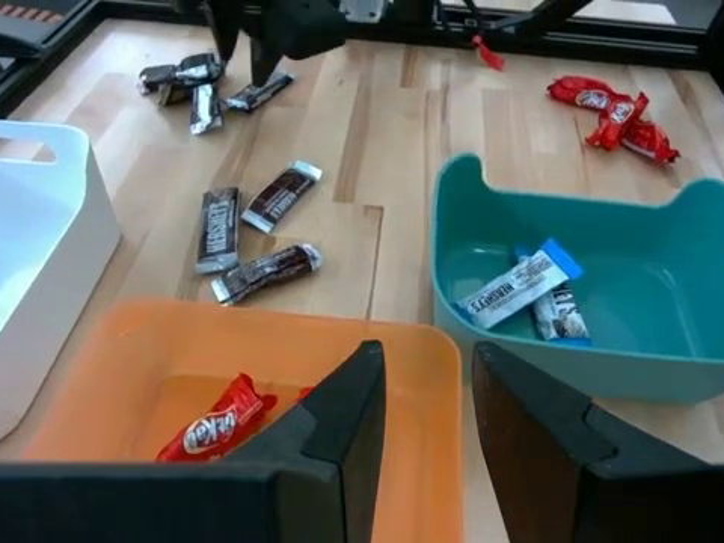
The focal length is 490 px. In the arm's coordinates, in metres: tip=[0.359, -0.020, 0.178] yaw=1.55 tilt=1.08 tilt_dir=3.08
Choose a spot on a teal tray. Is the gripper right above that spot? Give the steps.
Teal tray: at (688, 340)
Spot straight below the gripper: below the picture
Offset right in the picture ≈ 0.205 m
Offset up in the picture ≈ 0.127 m
Picture right, in the arm's axes = (cos(yaw), sin(yaw)) = (cos(1.55), sin(1.55)) = (0.021, 1.000)
Picture up, in the arm's axes = (-sin(yaw), cos(yaw)) = (-1.000, 0.021)
Move = offset right × picture right + offset up × picture up = 0.205 × (0.021, 1.000) + 0.127 × (-1.000, 0.021) = (-0.123, 0.208) m
Goal = tip + move = (0.359, -0.020) + (-0.123, 0.208) = (0.236, 0.188) m
Distance to move = √((-0.123)² + 0.208²) = 0.242 m
Lined up (within 0.02 m)? 0.242 ≥ 0.02, so no
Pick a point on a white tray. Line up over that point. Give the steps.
White tray: at (24, 211)
Spot straight below the gripper: below the picture
Offset right in the picture ≈ -0.272 m
Offset up in the picture ≈ 0.218 m
Picture right, in the arm's axes = (cos(yaw), sin(yaw)) = (cos(1.55), sin(1.55)) = (0.021, 1.000)
Picture up, in the arm's axes = (-sin(yaw), cos(yaw)) = (-1.000, 0.021)
Move = offset right × picture right + offset up × picture up = -0.272 × (0.021, 1.000) + 0.218 × (-1.000, 0.021) = (-0.224, -0.267) m
Goal = tip + move = (0.359, -0.020) + (-0.224, -0.267) = (0.135, -0.287) m
Distance to move = √((-0.224)² + (-0.267)²) = 0.349 m
Lined up already (within 0.02 m)? 0.349 ≥ 0.02, so no
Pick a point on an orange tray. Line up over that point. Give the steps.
Orange tray: at (168, 349)
Spot straight below the gripper: below the picture
Offset right in the picture ≈ -0.127 m
Offset up in the picture ≈ 0.096 m
Picture right, in the arm's axes = (cos(yaw), sin(yaw)) = (cos(1.55), sin(1.55)) = (0.021, 1.000)
Picture up, in the arm's axes = (-sin(yaw), cos(yaw)) = (-1.000, 0.021)
Move = offset right × picture right + offset up × picture up = -0.127 × (0.021, 1.000) + 0.096 × (-1.000, 0.021) = (-0.099, -0.125) m
Goal = tip + move = (0.359, -0.020) + (-0.099, -0.125) = (0.260, -0.145) m
Distance to move = √((-0.099)² + (-0.125)²) = 0.159 m
Lined up already (within 0.02 m)? 0.159 ≥ 0.02, so no
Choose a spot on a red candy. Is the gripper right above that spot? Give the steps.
Red candy: at (225, 427)
Spot straight below the gripper: below the picture
Offset right in the picture ≈ -0.085 m
Offset up in the picture ≈ 0.051 m
Picture right, in the arm's axes = (cos(yaw), sin(yaw)) = (cos(1.55), sin(1.55)) = (0.021, 1.000)
Picture up, in the arm's axes = (-sin(yaw), cos(yaw)) = (-1.000, 0.021)
Move = offset right × picture right + offset up × picture up = -0.085 × (0.021, 1.000) + 0.051 × (-1.000, 0.021) = (-0.053, -0.084) m
Goal = tip + move = (0.359, -0.020) + (-0.053, -0.084) = (0.306, -0.104) m
Distance to move = √((-0.053)² + (-0.084)²) = 0.099 m
Lined up (within 0.02 m)? 0.099 ≥ 0.02, so no
